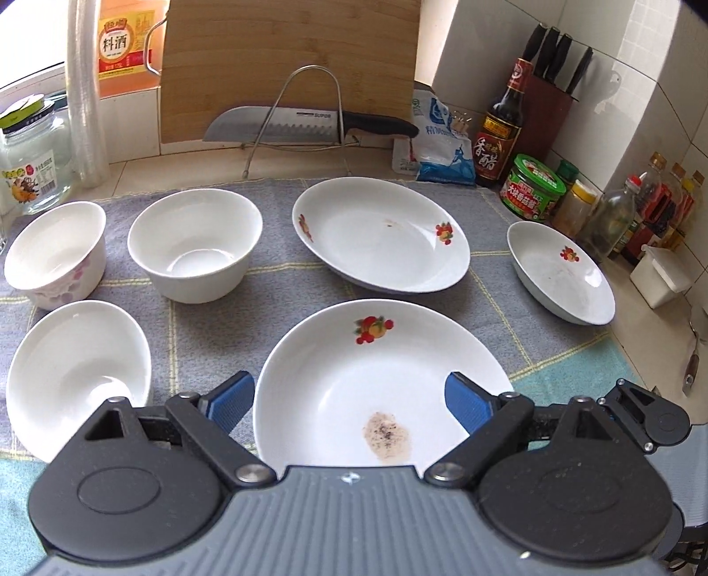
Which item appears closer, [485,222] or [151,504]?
[151,504]

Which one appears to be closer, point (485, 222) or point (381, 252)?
point (381, 252)

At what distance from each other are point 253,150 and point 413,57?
0.932 feet

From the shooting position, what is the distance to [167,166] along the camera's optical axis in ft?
1.28

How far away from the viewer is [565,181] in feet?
1.58

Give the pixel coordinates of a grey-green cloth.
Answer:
(283,284)

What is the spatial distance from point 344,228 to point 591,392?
32.7 centimetres

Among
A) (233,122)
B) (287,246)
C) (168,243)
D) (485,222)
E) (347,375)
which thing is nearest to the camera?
(347,375)

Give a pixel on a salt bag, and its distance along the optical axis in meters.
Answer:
(438, 146), 0.465 meters

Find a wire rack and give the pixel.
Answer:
[340,110]

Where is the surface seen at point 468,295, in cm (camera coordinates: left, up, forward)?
(-12.5, 0.2, 32.9)

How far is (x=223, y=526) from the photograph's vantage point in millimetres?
43

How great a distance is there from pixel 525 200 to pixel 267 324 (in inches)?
17.75

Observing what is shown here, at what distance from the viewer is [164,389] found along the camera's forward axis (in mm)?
199

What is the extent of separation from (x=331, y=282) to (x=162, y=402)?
17.8 centimetres

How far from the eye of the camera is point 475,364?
0.786 feet

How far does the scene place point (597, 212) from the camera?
0.42m

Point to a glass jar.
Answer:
(33, 164)

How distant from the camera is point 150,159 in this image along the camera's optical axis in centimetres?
40.0

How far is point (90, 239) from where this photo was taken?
9.43 inches

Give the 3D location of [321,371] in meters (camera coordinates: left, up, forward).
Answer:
(0.019, -0.052, 0.227)

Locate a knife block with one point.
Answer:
[549,98]

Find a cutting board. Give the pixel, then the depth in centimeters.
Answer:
[288,67], 34.1 centimeters
